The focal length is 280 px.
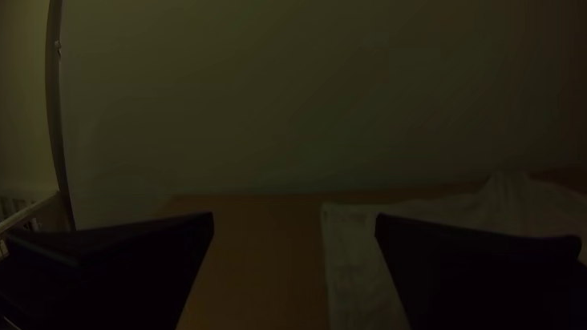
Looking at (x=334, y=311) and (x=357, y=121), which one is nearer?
(x=334, y=311)

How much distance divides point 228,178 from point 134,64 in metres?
0.328

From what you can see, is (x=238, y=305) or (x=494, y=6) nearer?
(x=238, y=305)

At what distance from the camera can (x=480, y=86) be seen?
0.537 meters

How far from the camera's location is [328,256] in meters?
0.326

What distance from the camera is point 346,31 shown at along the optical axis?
49.7cm

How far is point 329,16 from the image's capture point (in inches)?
19.14

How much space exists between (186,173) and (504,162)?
80.7 centimetres

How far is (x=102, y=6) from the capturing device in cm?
45.1

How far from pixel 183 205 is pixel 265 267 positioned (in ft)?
0.806

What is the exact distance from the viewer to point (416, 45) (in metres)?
0.507

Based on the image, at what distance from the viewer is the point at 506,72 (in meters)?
0.526

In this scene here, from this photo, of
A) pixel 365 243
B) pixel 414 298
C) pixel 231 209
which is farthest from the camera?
pixel 231 209

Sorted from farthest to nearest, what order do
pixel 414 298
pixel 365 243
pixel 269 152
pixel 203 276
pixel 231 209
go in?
1. pixel 269 152
2. pixel 231 209
3. pixel 365 243
4. pixel 203 276
5. pixel 414 298

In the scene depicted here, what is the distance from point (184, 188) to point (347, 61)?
17.35 inches

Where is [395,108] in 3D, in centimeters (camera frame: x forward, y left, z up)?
(54.9, -21.5, 11.7)

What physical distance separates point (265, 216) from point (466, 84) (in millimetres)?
528

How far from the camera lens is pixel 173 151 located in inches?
22.04

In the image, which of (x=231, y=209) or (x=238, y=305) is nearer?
(x=238, y=305)

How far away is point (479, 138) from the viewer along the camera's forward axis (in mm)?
576

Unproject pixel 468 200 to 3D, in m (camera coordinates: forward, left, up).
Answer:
(0.435, -0.321, -0.070)

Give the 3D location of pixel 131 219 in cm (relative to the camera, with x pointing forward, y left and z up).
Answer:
(60.8, 41.0, -14.3)

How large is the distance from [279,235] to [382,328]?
0.204m
